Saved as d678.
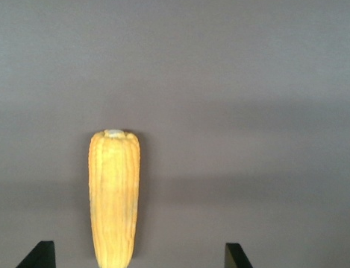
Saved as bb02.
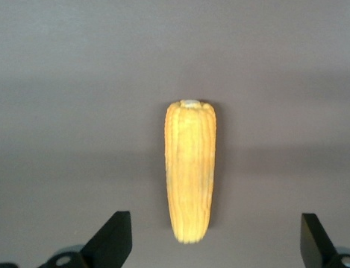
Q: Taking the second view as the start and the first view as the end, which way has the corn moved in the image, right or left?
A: Left
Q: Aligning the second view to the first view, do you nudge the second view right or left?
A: Left
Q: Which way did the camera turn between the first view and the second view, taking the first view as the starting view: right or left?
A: Left
